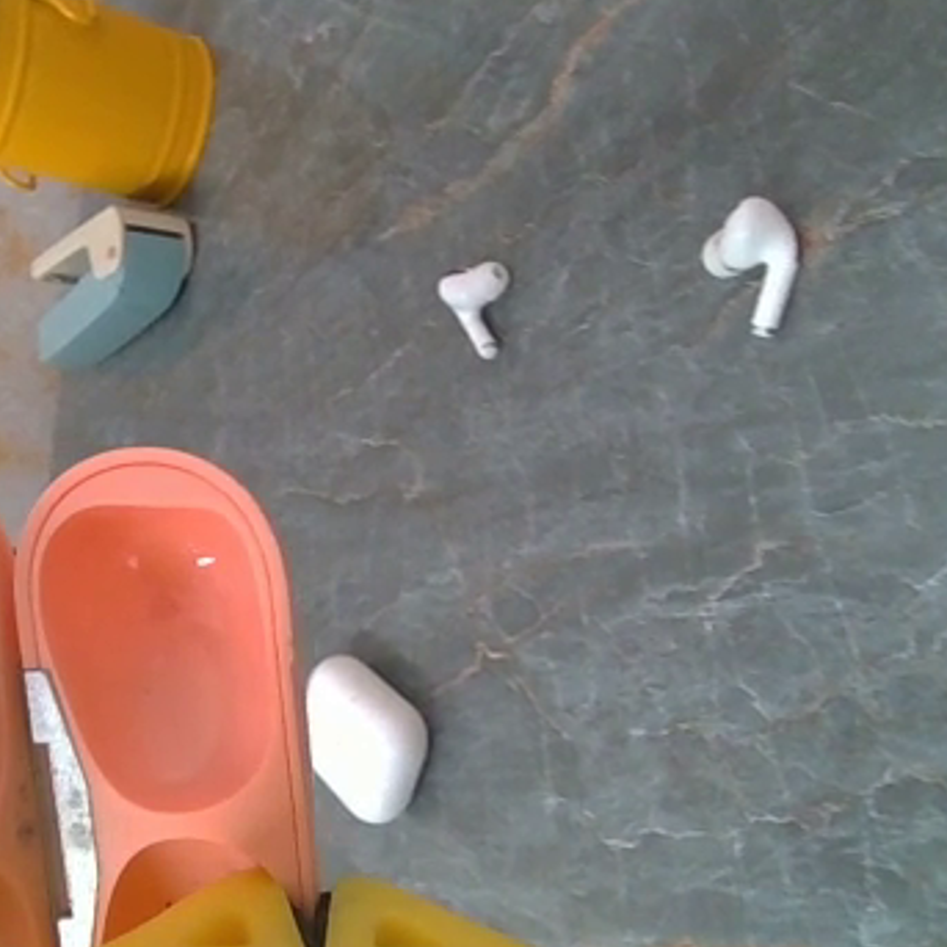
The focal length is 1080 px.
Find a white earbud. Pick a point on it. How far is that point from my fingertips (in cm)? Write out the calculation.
Where the fingertips would meet: at (330, 932), depth ~ 9.3 cm
White earbud: at (760, 233), depth ~ 25.9 cm
Ahead = object depth - fingertip depth = 25.9 - 9.3 = 16.6 cm
Right of the fingertips ~ 10.4 cm
Down from the fingertips ~ -10.6 cm
Straight-line distance = sqrt(ahead**2 + right**2 + down**2) = sqrt(16.6**2 + 10.4**2 + (-10.6)**2) = 22.3 cm
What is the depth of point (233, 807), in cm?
8.4
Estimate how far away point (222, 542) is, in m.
0.08
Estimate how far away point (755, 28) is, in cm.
27.8
